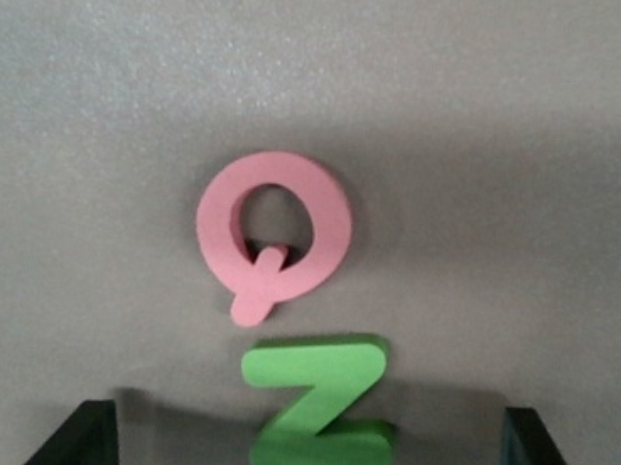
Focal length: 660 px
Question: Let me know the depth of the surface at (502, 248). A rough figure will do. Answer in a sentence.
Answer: I'd say 14 centimetres.

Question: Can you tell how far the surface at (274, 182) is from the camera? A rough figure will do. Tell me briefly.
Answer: Maybe 14 centimetres.

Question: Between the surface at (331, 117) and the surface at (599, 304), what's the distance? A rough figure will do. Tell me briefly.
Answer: Looks like 7 centimetres.

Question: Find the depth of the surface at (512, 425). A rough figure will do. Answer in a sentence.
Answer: That's 14 centimetres.

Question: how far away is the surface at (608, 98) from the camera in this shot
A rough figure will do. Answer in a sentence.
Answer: It's about 14 centimetres away.

